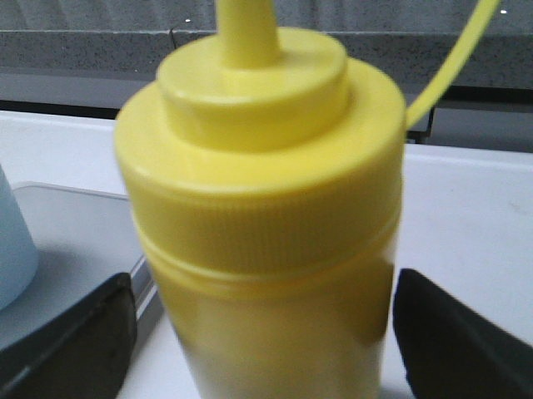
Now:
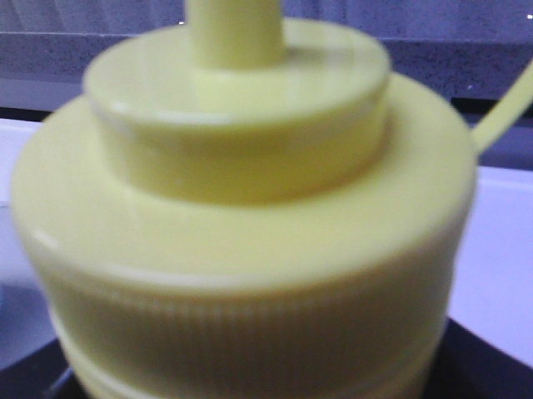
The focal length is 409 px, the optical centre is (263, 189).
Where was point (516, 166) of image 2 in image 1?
[494, 148]
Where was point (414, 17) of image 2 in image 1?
[400, 13]
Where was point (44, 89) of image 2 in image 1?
[60, 83]
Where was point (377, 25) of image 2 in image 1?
[366, 20]
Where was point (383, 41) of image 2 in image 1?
[371, 35]
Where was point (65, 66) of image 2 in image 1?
[81, 62]
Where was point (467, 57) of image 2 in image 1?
[446, 48]
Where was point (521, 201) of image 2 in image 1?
[496, 178]
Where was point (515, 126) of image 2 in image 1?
[492, 111]
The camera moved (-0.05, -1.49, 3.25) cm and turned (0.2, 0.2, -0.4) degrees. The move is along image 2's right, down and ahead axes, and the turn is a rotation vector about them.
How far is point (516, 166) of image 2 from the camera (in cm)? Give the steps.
In image 1: (494, 148)
Lens distortion: small
With the camera's turn undone = (494, 148) rotated by (-0.2, -0.2, 0.4) degrees = (492, 151)
Parallax in x = 492 − 516 = -24 px
Pixels from centre = 492 − 263 = 229 px
Depth = (focal length × move right − pixels from centre × move ahead) ÷ parallax = (409 × (-0.05) − 229 × 3.25) ÷ (-24) = (-20.45 − 744.25) ÷ (-24) = -764.7 ÷ (-24) = 31.9 cm
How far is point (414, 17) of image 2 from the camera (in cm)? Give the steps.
In image 1: (400, 13)
Lens distortion: small
With the camera's turn undone = (400, 13) rotated by (-0.2, -0.2, 0.4) degrees = (399, 16)
Parallax in x = 399 − 414 = -15 px
Pixels from centre = 399 − 263 = 136 px
Depth = (focal length × move right − pixels from centre × move ahead) ÷ parallax = (409 × (-0.05) − 136 × 3.25) ÷ (-15) = (-20.45 − 442) ÷ (-15) = -462.45 ÷ (-15) = 30.8 cm
